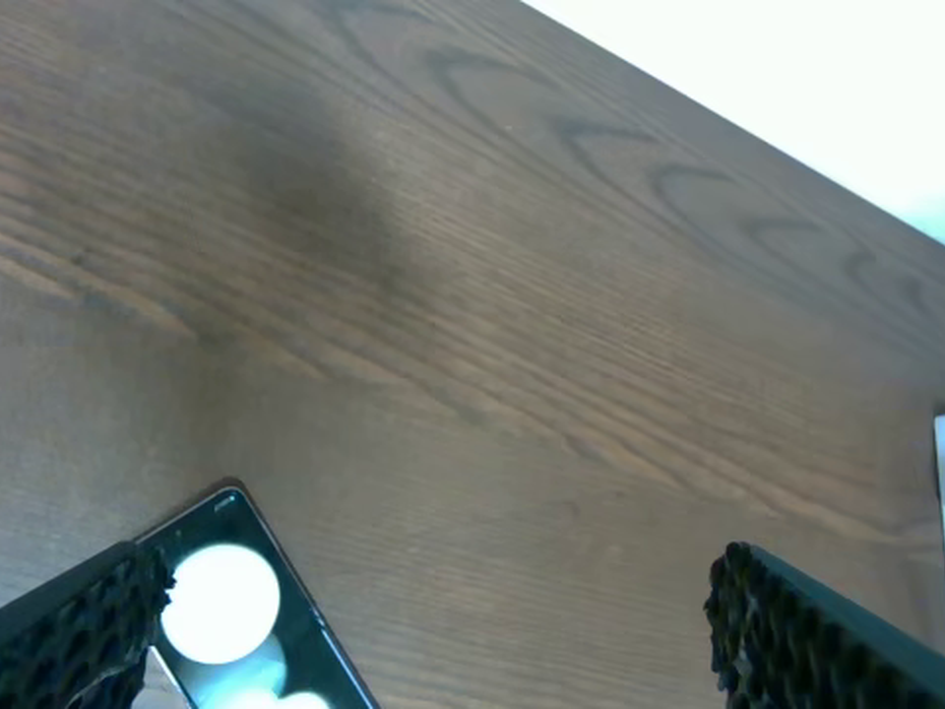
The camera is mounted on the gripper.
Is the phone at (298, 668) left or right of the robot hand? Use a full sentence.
The phone at (298, 668) is positioned to the gripper's left.

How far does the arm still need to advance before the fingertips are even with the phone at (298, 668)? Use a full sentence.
The forward distance from the fingertips along the tool axis to the phone at (298, 668) is 15.0 centimetres.

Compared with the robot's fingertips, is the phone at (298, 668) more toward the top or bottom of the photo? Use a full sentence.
The phone at (298, 668) is nearer the bottom of the photo than the robot's fingertips.

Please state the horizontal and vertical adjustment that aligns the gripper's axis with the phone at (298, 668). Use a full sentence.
Aligning the claw with the phone at (298, 668) in the gripper's own frame takes 7.2 centimetres left and 21.4 centimetres down.

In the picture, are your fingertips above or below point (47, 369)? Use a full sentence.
In the picture, the fingertips are below point (47, 369).

